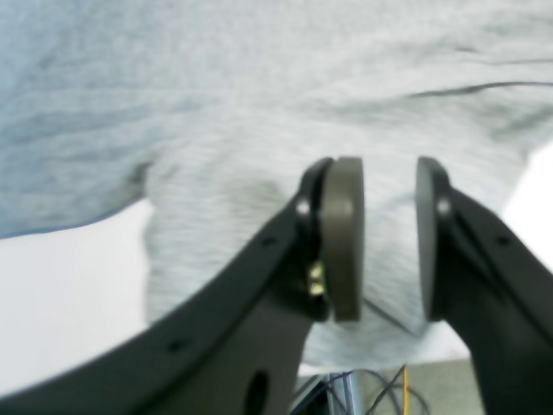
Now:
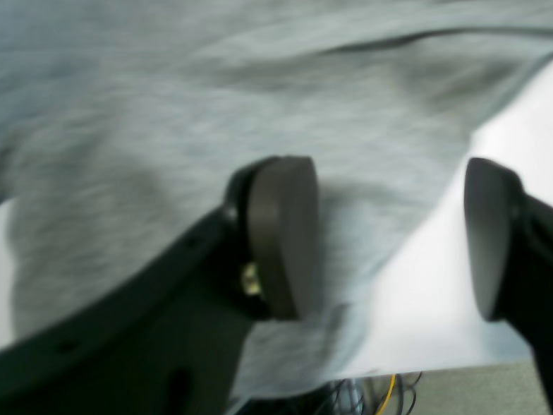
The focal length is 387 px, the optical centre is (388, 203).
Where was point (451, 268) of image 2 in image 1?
hidden
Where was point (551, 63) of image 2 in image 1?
out of view
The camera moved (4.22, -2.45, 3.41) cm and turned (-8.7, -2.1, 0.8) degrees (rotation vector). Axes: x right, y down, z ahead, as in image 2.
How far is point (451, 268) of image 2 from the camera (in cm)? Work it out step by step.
In image 1: hidden, so can't triangulate
Depth: about 15.7 cm
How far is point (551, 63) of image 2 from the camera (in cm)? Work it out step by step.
In image 1: out of view, so can't triangulate
Depth: about 14.8 cm
